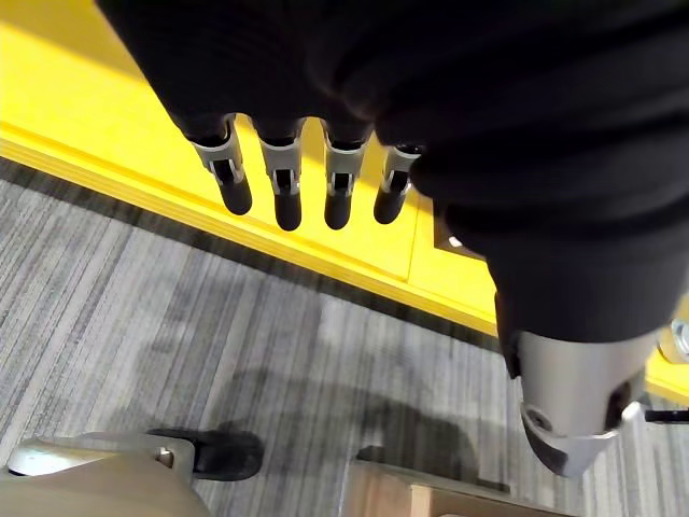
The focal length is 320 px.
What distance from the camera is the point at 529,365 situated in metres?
0.093

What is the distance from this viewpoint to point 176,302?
54.8 centimetres

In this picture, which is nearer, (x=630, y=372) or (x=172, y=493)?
(x=630, y=372)

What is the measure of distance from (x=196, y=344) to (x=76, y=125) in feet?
1.111

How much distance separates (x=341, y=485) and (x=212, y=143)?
0.597m

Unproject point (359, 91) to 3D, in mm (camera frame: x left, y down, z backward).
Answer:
(-1, -34, -62)

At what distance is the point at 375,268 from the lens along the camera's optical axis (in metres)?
0.465

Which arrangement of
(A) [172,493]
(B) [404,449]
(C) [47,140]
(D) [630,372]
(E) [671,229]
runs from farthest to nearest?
(B) [404,449] > (C) [47,140] > (A) [172,493] > (D) [630,372] > (E) [671,229]

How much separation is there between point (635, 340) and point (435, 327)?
675 millimetres

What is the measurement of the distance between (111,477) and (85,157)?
1.189 feet

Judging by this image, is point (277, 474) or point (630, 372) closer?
point (630, 372)

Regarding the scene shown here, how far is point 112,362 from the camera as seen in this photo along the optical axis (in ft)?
1.613

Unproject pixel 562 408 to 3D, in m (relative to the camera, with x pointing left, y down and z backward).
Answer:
(-0.063, 0.042, -0.098)

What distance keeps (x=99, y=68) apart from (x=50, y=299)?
33.6 cm

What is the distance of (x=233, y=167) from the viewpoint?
0.455 ft

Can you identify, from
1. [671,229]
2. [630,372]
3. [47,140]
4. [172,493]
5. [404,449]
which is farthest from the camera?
[404,449]

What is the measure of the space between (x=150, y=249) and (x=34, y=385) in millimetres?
243

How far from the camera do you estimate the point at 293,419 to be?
55.7cm

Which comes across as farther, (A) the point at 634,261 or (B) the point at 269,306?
(B) the point at 269,306

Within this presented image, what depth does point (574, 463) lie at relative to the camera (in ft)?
0.398

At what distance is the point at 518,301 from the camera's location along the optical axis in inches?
3.05

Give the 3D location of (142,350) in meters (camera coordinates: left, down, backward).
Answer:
(0.328, 0.128, -0.510)

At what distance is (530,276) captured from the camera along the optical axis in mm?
69
